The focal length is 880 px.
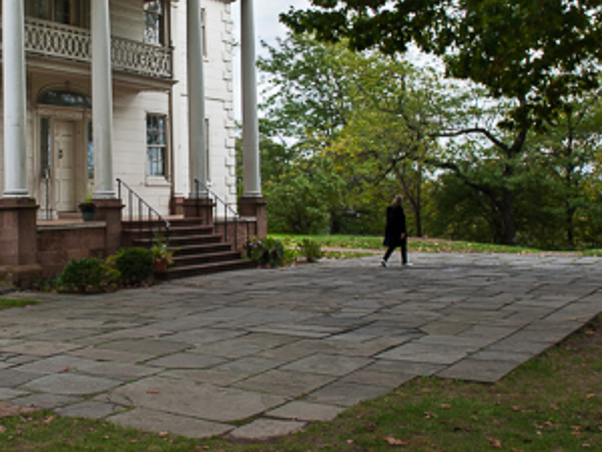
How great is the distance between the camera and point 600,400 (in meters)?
6.88

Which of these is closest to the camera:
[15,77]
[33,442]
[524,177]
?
[33,442]

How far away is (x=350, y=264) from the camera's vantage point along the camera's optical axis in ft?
67.6

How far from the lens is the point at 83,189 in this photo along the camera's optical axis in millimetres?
19182

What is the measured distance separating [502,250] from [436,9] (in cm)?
1457

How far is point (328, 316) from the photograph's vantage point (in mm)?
11273

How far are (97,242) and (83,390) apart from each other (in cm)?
946

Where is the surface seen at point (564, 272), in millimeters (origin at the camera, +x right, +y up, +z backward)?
(4883, -837, -17989)

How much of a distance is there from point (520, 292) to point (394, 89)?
80.3ft

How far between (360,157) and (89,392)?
32.7 meters

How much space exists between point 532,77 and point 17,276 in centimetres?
877

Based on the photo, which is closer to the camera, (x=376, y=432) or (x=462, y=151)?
(x=376, y=432)

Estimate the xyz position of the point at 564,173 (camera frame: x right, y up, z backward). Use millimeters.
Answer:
(10209, 2136, -37274)

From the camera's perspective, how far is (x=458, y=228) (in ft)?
139

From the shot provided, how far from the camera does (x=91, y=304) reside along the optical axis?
1250cm

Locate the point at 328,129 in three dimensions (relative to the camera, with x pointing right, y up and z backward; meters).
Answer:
(1.36, 5.18, -48.06)

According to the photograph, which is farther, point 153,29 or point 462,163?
point 462,163

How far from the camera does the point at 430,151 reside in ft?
122

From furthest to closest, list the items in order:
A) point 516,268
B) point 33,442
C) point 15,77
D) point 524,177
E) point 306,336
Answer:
point 524,177 > point 516,268 > point 15,77 > point 306,336 > point 33,442

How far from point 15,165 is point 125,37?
7124 millimetres

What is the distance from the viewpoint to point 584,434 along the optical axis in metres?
5.92

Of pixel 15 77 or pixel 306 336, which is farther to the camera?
pixel 15 77

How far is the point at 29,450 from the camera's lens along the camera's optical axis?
5014 millimetres
